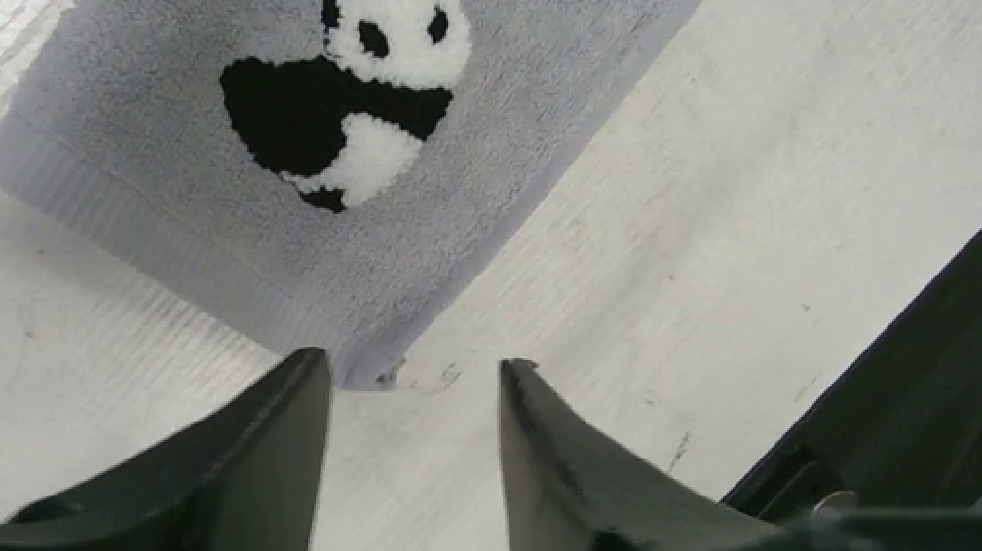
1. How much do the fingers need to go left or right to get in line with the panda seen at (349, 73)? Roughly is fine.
0.02 m to the left
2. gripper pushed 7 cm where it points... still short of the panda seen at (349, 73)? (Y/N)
Y
